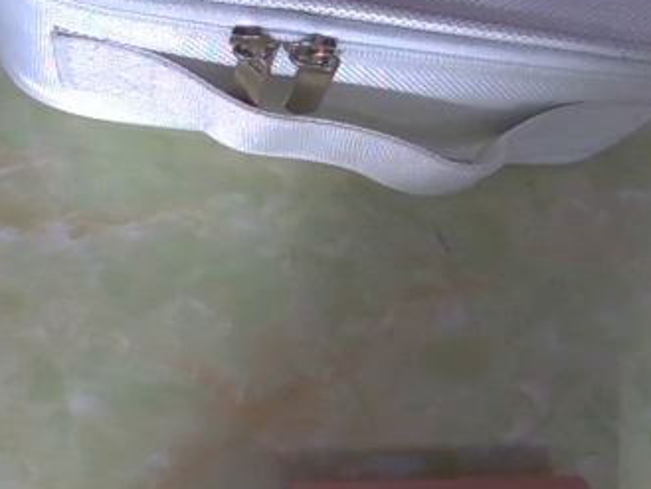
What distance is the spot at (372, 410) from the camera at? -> 280 mm
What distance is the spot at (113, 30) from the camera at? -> 210 mm
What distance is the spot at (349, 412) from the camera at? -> 277 mm
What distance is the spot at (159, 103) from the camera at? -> 258 mm
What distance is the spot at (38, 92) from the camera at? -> 265 mm
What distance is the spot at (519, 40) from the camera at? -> 222 mm
